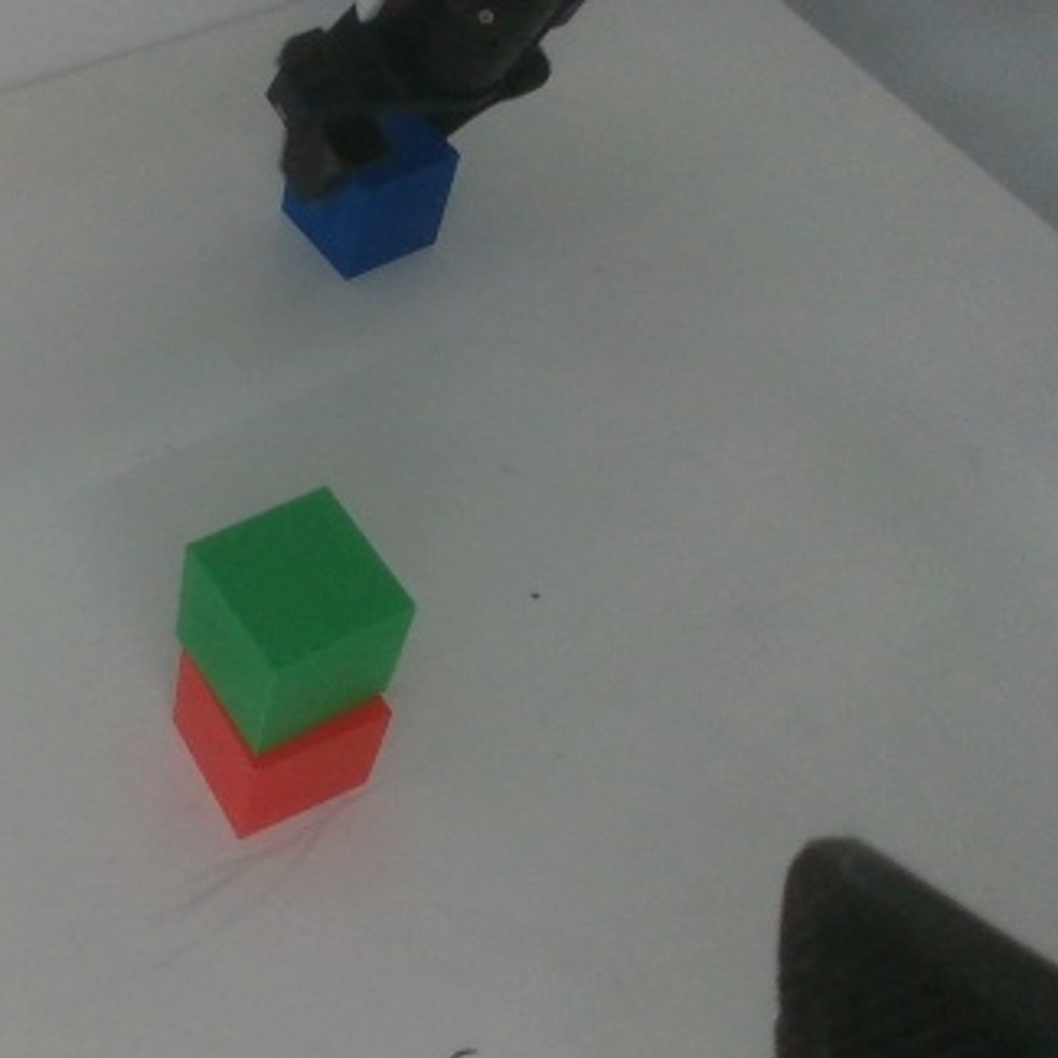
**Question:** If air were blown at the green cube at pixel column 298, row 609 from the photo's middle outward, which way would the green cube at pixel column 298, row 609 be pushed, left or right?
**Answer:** Left

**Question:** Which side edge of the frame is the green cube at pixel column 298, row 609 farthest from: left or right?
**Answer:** Right

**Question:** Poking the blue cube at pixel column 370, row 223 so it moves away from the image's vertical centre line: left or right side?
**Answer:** Right

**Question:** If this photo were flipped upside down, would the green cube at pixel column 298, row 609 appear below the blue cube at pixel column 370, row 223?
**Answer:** No

